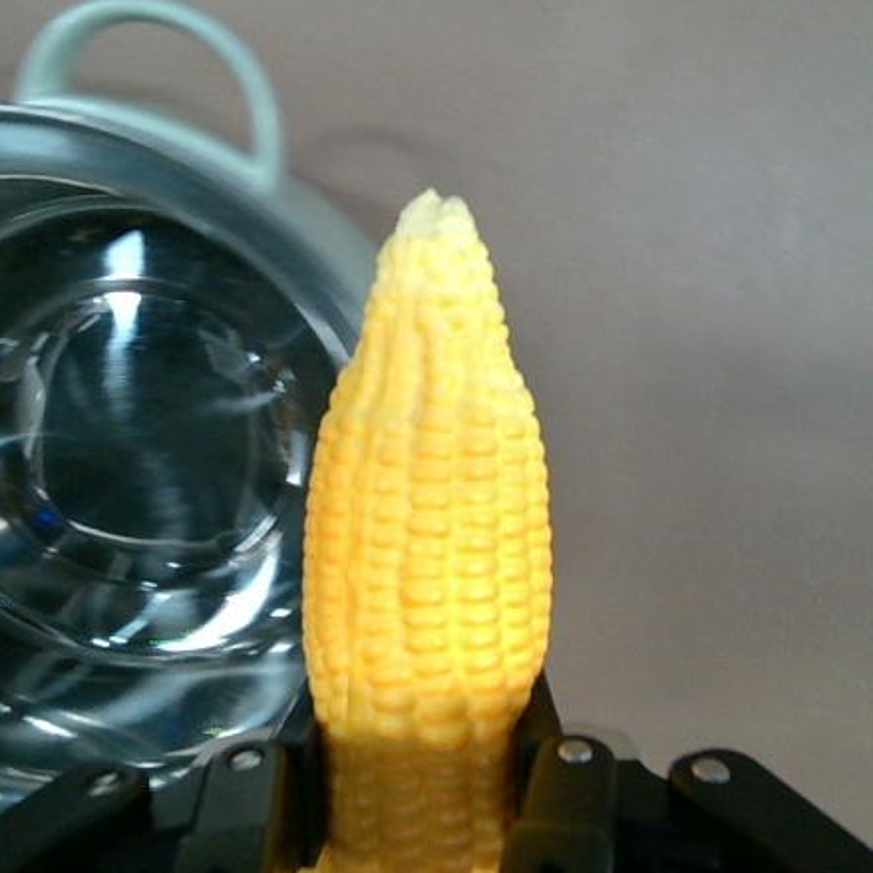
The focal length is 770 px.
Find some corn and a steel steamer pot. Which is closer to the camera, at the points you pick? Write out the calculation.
Corn: pixel (428, 525), depth ≈ 12.1 cm
Steel steamer pot: pixel (102, 303), depth ≈ 30.8 cm
Comparison: 12.1 < 30.8
Answer: corn
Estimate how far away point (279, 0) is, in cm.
32.1
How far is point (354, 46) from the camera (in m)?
0.33
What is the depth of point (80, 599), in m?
0.33
